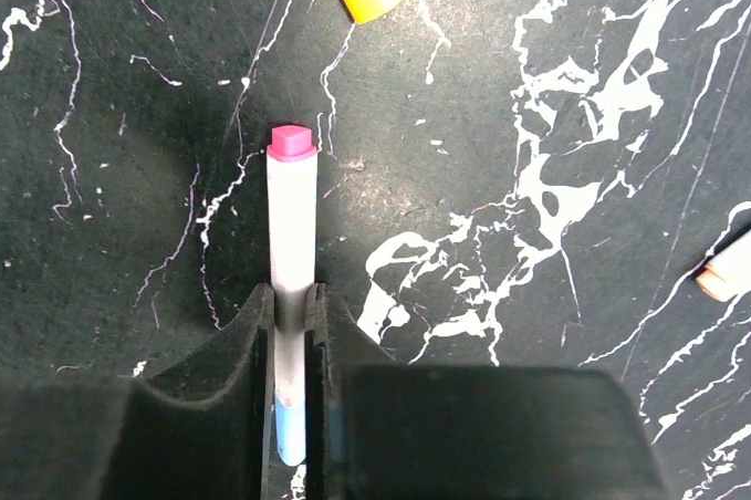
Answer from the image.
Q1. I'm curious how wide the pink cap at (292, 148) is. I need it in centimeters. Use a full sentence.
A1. The span of the pink cap at (292, 148) from edge to edge is 1 centimetre.

